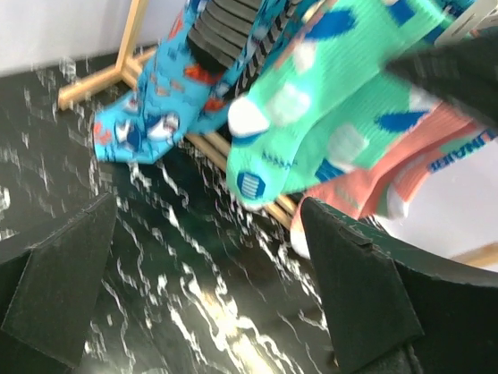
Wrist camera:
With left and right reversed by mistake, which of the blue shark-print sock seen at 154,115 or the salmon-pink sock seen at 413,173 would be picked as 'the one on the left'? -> the salmon-pink sock
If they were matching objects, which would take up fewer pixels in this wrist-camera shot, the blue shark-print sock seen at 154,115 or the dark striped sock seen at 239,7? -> the blue shark-print sock
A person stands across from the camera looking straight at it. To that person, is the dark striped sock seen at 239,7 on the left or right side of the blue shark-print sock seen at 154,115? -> left
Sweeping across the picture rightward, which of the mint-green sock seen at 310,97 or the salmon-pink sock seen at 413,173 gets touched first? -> the mint-green sock
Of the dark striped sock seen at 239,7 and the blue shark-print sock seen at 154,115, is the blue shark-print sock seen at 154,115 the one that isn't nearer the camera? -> yes
